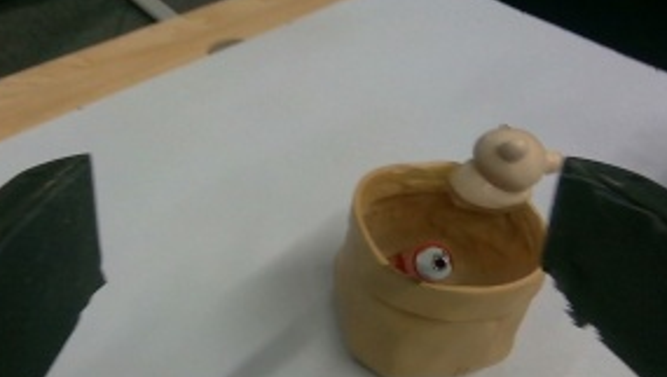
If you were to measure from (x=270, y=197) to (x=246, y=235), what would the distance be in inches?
1.24

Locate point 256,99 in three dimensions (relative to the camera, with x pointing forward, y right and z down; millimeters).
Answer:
(366, -57, -65)

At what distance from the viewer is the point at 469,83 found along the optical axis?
416 mm

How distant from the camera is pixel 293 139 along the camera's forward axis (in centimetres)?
34.1

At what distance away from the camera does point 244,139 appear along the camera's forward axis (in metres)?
0.33

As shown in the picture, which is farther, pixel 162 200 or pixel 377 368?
pixel 162 200

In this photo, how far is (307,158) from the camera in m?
0.33

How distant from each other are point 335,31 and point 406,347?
31.4cm

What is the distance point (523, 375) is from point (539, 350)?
0.02 meters

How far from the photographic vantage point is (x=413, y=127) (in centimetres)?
36.7

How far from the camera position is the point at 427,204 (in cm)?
23.6

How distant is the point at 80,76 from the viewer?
38.9cm

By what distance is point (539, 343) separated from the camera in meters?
0.26

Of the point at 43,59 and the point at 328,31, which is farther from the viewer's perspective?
the point at 43,59

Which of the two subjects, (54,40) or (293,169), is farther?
(54,40)

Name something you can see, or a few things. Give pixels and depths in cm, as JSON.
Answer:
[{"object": "cup", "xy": [434, 312], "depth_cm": 19.0}]

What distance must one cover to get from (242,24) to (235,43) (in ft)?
0.12

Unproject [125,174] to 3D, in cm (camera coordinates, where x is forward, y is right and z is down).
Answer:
(29.8, -12.7, -0.8)
